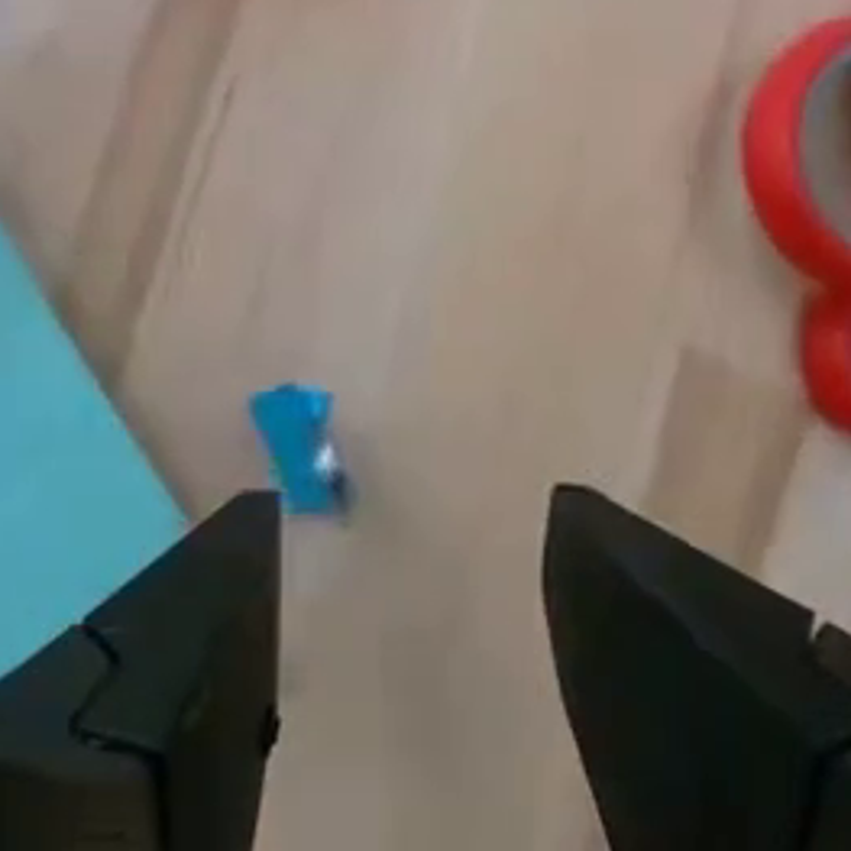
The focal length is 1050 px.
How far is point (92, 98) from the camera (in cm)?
12.4
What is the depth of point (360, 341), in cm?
14.0
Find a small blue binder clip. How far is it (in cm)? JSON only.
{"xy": [302, 454], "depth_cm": 13.2}
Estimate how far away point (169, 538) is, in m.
0.12
